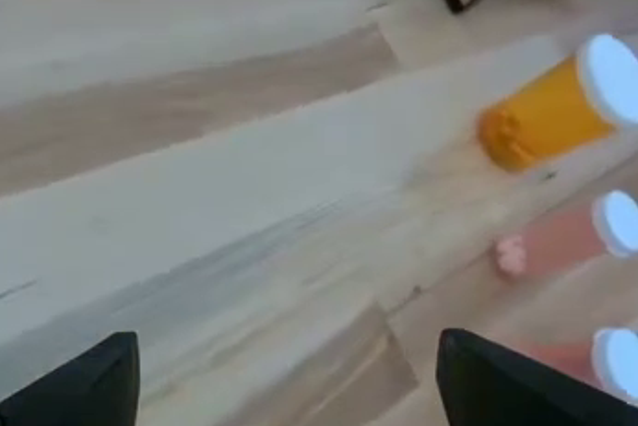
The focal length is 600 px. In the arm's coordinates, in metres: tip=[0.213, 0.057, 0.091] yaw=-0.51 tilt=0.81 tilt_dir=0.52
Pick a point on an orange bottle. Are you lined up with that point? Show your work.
Orange bottle: at (568, 102)
Going straight down, the gripper lands at: (113, 402)
Gap right in the image ≈ 0.192 m
Gap up in the image ≈ 0.140 m
Image right, in the arm's axes = (cos(yaw), sin(yaw)) = (cos(-0.51), sin(-0.51)) = (0.873, -0.488)
Image up, in the arm's axes = (-sin(yaw), cos(yaw)) = (0.488, 0.873)
Move = gap right * image right + gap up * image up = 0.192 * (0.873, -0.488) + 0.140 * (0.488, 0.873) = (0.236, 0.029) m
Goal = tip + move = (0.213, 0.057) + (0.236, 0.029) = (0.449, 0.086) m
Length of the move = sqrt(0.236^2 + 0.029^2) = 0.238 m
Lined up (within 0.02 m)? 0.238 >= 0.02, so no
